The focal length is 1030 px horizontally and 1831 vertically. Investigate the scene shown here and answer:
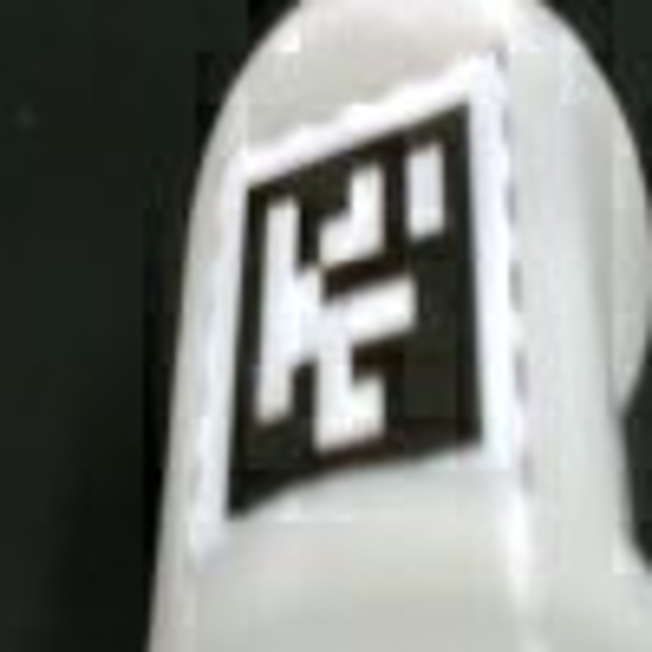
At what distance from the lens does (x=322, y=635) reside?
0.213 ft

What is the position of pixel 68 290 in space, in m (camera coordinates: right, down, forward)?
(-0.033, -0.003, 0.131)

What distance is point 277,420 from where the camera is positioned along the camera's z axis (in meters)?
0.079

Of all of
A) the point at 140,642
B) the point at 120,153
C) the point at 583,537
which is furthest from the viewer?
the point at 120,153

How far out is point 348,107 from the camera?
76 mm

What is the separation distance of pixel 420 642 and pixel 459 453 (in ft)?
0.036

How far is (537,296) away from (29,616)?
67mm

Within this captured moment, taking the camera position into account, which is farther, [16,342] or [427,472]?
[16,342]

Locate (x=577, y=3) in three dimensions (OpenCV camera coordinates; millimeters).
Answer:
(35, -25, 146)

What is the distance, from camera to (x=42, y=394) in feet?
0.413

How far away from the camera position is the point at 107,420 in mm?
125

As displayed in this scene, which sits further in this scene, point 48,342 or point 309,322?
point 48,342

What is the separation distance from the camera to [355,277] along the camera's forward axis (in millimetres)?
82

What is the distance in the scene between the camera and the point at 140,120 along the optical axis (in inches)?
5.47

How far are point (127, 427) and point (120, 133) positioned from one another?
0.085 feet

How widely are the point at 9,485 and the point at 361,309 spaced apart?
0.060 m

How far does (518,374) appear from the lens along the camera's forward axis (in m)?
0.074
